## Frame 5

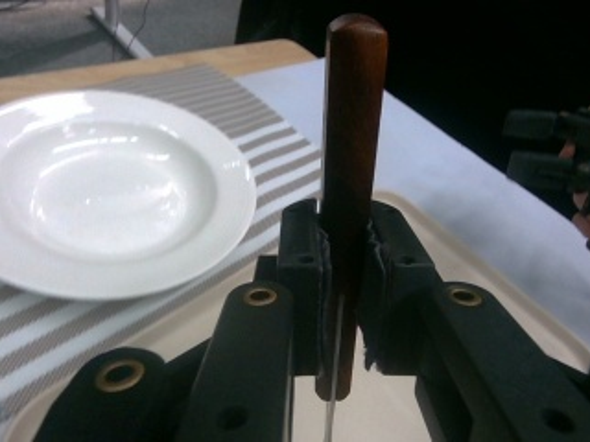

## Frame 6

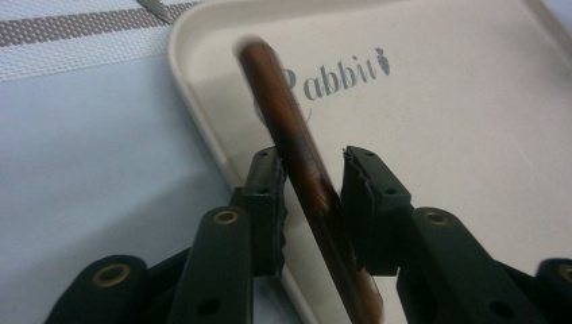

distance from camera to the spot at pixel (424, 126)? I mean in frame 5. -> Approx. 23.0 in.
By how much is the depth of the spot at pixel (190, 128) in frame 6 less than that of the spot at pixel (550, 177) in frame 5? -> 6.9 in.
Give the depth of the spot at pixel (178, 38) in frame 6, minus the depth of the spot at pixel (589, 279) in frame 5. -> -13.1 in.
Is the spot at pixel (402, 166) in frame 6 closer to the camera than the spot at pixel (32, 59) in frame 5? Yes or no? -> Yes.
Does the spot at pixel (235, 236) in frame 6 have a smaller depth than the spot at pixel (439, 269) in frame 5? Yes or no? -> Yes.
